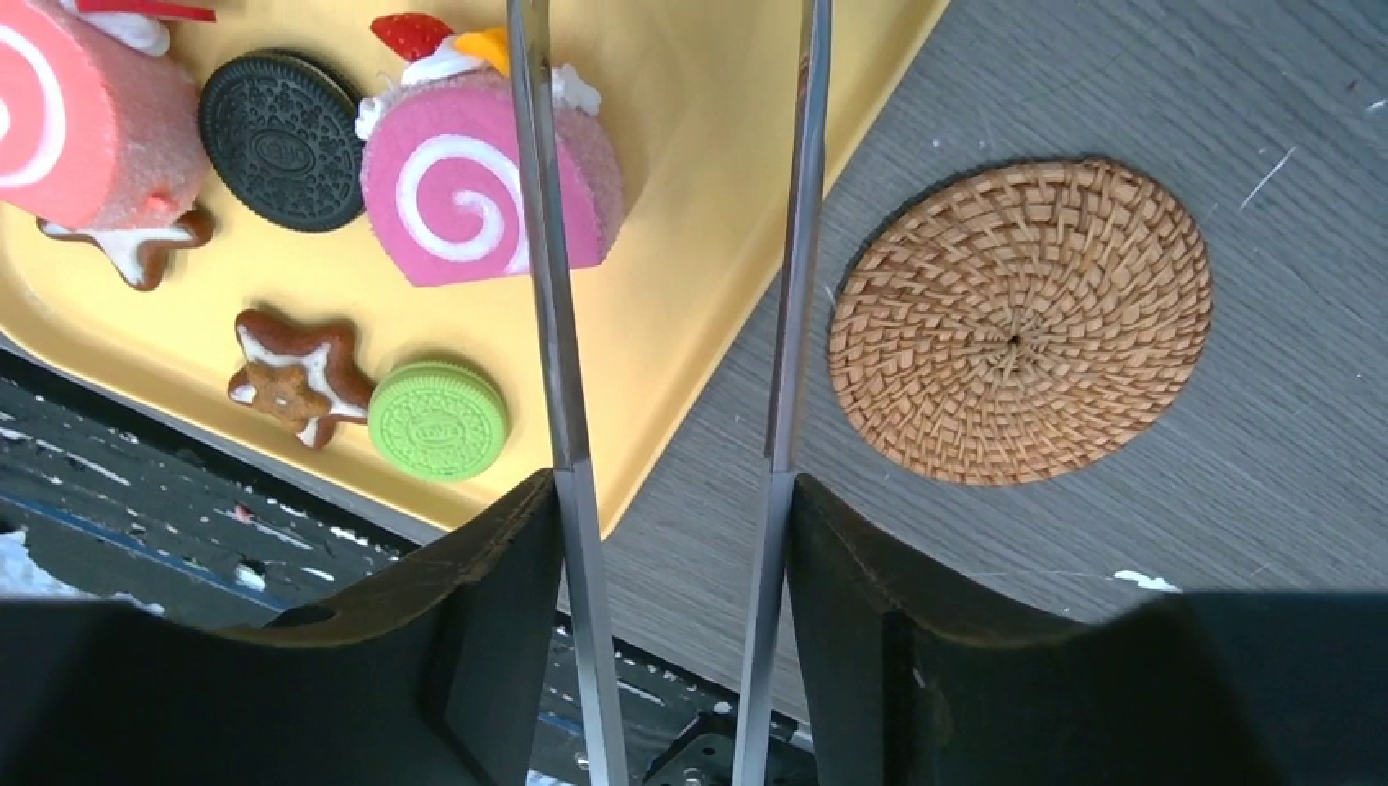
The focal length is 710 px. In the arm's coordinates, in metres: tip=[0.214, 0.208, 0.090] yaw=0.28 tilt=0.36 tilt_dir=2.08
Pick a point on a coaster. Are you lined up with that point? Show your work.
Coaster: pixel (1018, 331)
Going straight down, the gripper lands at: (696, 332)
Error right in the image ≈ 0.094 m
Error up in the image ≈ 0.004 m
Image right, in the arm's axes = (cos(yaw), sin(yaw)) = (cos(0.28), sin(0.28)) = (0.961, 0.276)
Image up, in the arm's axes = (-sin(yaw), cos(yaw)) = (-0.276, 0.961)
Move = error right * image right + error up * image up = 0.094 * (0.961, 0.276) + 0.004 * (-0.276, 0.961) = (0.089, 0.030) m
Goal = tip + move = (0.214, 0.208) + (0.089, 0.030) = (0.303, 0.238) m
Distance to move = sqrt(0.089^2 + 0.030^2) = 0.094 m
Lined up (within 0.02 m)? 0.094 >= 0.02, so no
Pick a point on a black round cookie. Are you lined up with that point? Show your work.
Black round cookie: pixel (277, 110)
Going straight down, the gripper lands at: (696, 332)
Error right in the image ≈ -0.107 m
Error up in the image ≈ 0.066 m
Image right, in the arm's axes = (cos(yaw), sin(yaw)) = (cos(0.28), sin(0.28)) = (0.961, 0.276)
Image up, in the arm's axes = (-sin(yaw), cos(yaw)) = (-0.276, 0.961)
Move = error right * image right + error up * image up = -0.107 * (0.961, 0.276) + 0.066 * (-0.276, 0.961) = (-0.121, 0.034) m
Goal = tip + move = (0.214, 0.208) + (-0.121, 0.034) = (0.093, 0.242) m
Distance to move = sqrt((-0.121)^2 + 0.034^2) = 0.126 m
Lined up (within 0.02 m)? 0.126 >= 0.02, so no
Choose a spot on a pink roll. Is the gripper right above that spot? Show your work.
Pink roll: pixel (103, 159)
Going straight down, the gripper lands at: (696, 332)
Error right in the image ≈ -0.135 m
Error up in the image ≈ 0.059 m
Image right, in the arm's axes = (cos(yaw), sin(yaw)) = (cos(0.28), sin(0.28)) = (0.961, 0.276)
Image up, in the arm's axes = (-sin(yaw), cos(yaw)) = (-0.276, 0.961)
Move = error right * image right + error up * image up = -0.135 * (0.961, 0.276) + 0.059 * (-0.276, 0.961) = (-0.146, 0.019) m
Goal = tip + move = (0.214, 0.208) + (-0.146, 0.019) = (0.068, 0.227) m
Distance to move = sqrt((-0.146)^2 + 0.019^2) = 0.147 m
Lined up (within 0.02 m)? 0.147 >= 0.02, so no
